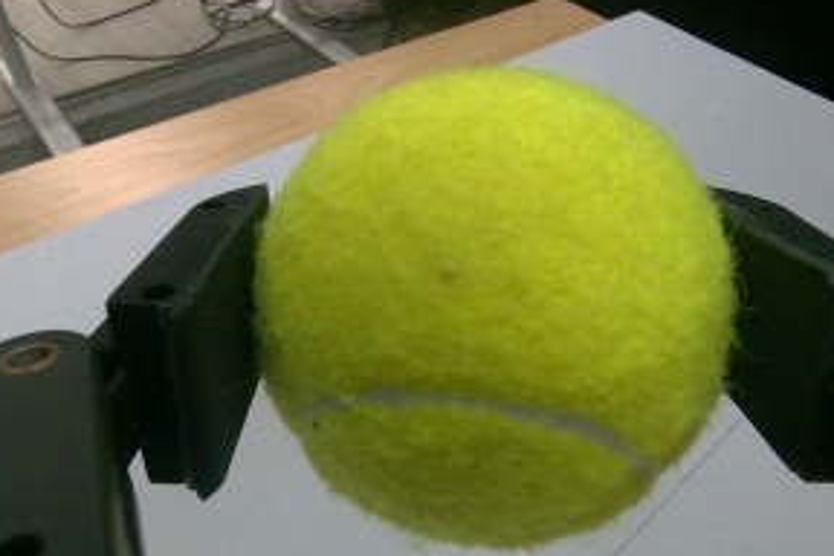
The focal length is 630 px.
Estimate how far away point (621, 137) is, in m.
0.068
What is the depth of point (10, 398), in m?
0.064
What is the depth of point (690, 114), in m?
0.479
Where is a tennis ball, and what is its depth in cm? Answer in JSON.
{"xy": [493, 291], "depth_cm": 5.8}
